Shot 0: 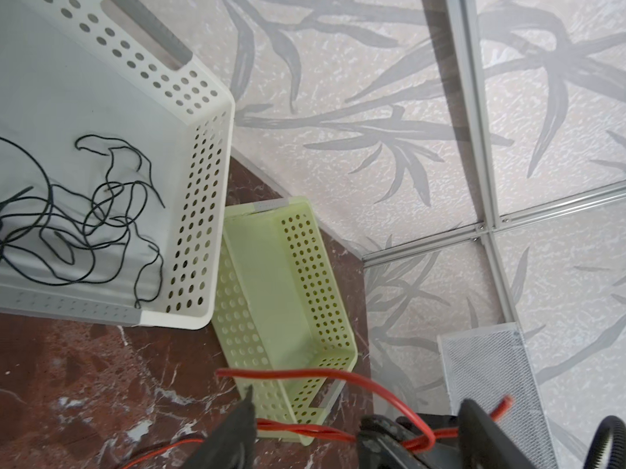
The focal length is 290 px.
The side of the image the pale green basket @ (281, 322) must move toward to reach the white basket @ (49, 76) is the left.
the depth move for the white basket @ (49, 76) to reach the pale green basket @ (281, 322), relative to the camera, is farther
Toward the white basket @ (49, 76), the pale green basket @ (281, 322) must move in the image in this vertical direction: up.
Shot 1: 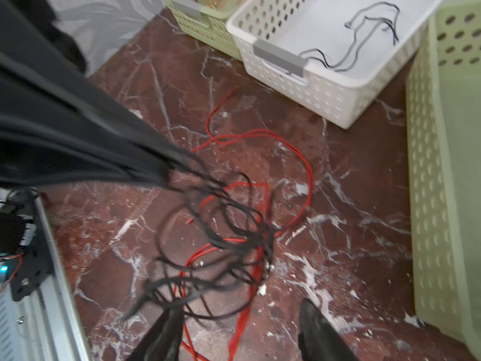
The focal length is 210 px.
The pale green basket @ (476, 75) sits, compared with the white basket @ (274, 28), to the right in the photo.
